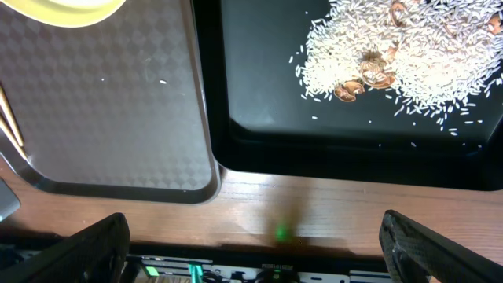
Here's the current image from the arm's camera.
Q1. What is the remaining forward travel for the fingers to reach the chopstick at column 14, row 126, in centimeters? Number only.
A1. 22.7

Q2. For alignment with the chopstick at column 14, row 126, what lateral step should the arm take, in centimeters?
A2. left 30.2

